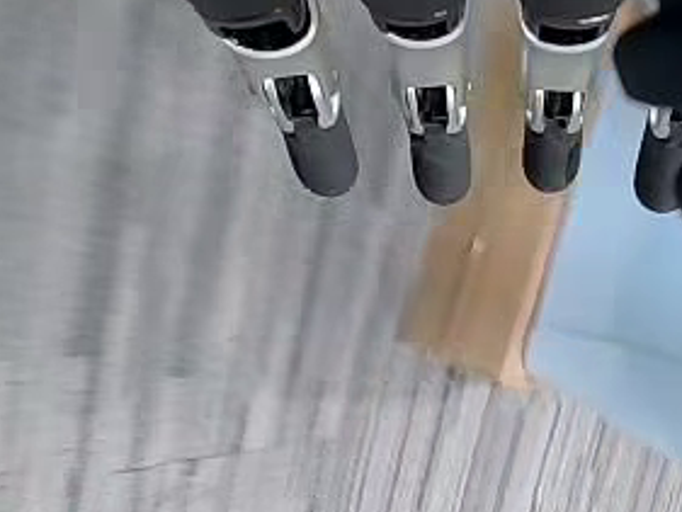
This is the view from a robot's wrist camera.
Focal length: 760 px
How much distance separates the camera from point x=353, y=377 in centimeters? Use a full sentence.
Looking through the camera, point x=353, y=377 is about 69.2 cm away.
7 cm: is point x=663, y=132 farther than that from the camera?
yes
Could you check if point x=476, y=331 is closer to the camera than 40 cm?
no
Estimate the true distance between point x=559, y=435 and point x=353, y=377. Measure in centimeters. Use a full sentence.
Measured in 3D, the distance from point x=559, y=435 to point x=353, y=377 is 38.4 cm.
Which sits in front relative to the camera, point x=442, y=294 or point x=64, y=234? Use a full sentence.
Out of point x=442, y=294 and point x=64, y=234, closest to the camera is point x=64, y=234.
